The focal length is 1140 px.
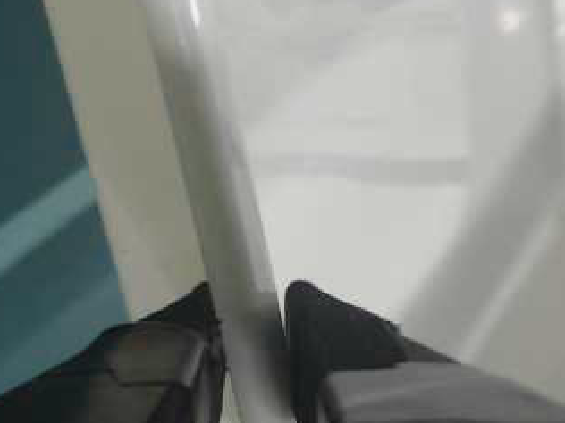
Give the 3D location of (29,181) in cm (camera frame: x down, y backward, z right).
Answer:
(-1.0, -35.9, -8.0)

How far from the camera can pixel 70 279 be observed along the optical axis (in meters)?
0.376

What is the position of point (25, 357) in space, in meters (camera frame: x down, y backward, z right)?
(0.046, -0.358, -0.081)

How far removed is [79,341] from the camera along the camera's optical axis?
38.0cm

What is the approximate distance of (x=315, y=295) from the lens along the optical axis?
15.5 centimetres

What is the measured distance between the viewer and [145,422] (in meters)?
0.102

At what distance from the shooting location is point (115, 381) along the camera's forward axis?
0.114m

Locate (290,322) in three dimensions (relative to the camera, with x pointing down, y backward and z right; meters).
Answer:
(0.015, -0.151, 0.001)

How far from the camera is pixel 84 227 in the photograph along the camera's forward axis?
0.381 metres

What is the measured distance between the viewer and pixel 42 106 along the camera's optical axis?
36.4cm

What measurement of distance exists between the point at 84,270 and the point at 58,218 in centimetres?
2.1

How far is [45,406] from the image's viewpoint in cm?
10.5

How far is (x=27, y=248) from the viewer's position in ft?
1.177

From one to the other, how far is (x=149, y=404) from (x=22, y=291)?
26.0 centimetres
